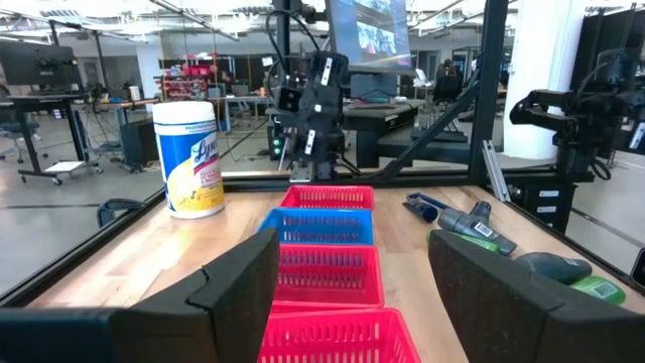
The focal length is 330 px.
(1) If air were blown at the green PERT bottle at (595, 285) from the photo's middle outward, which way would the green PERT bottle at (595, 285) be pushed, right or left?
[A] right
[B] left
Solution: [A]
(2) In the camera image, does the green PERT bottle at (595, 285) fail to be on the gripper's right?
[A] no
[B] yes
Solution: [A]
